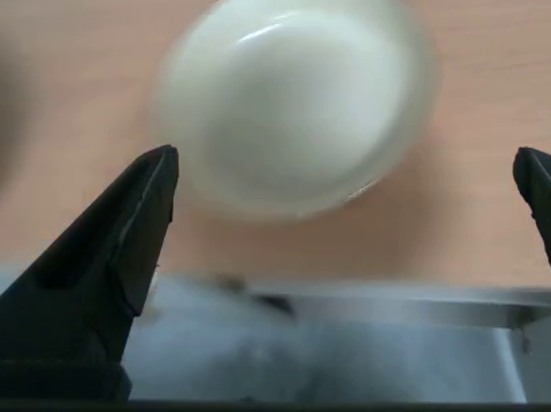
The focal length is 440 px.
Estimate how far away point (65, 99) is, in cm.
32.0
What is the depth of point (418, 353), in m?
0.868
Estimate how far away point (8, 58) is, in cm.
35.9
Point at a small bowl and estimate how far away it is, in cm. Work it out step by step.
Position in the image: (293, 98)
Edges: (161, 140), (431, 50)
Apparent size = √((431 − 161)² + (140 − 50)²) = 285 px
True size ≈ 17.9 cm
Depth = focal length × true size ÷ apparent size = 440 × 17.9 ÷ 285 = 27.6 cm
